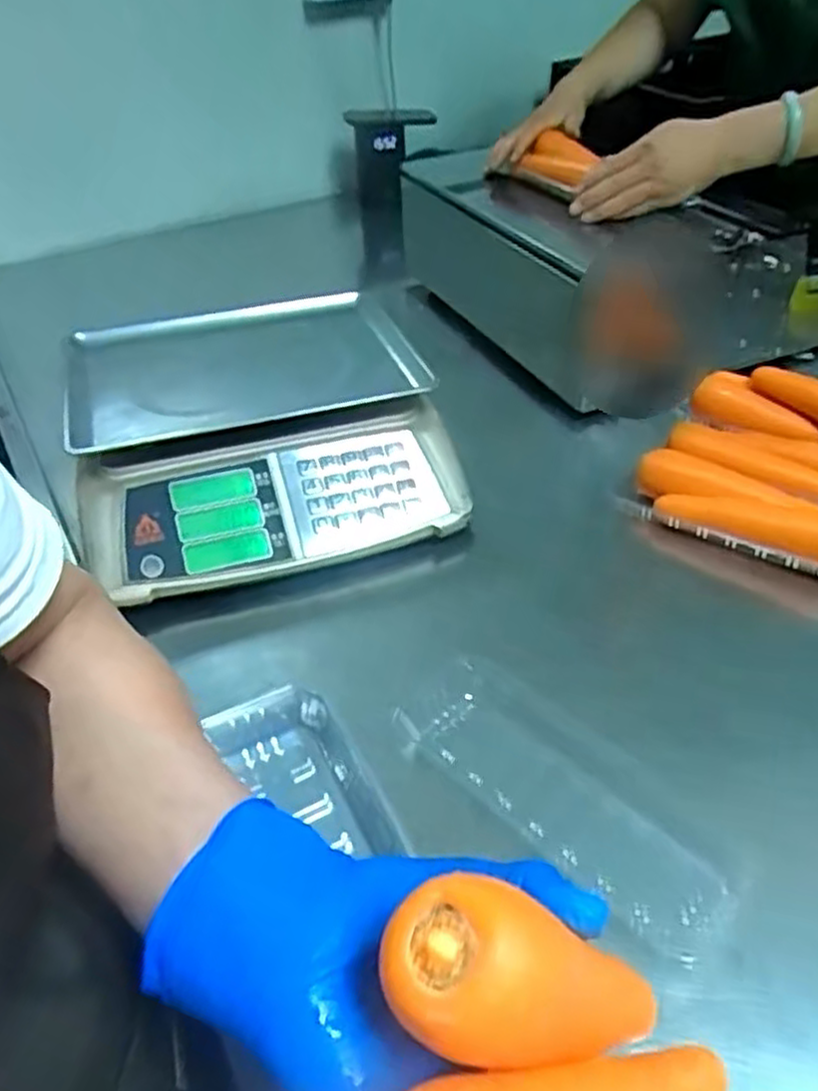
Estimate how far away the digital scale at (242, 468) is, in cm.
75.5
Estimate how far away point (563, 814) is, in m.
0.50
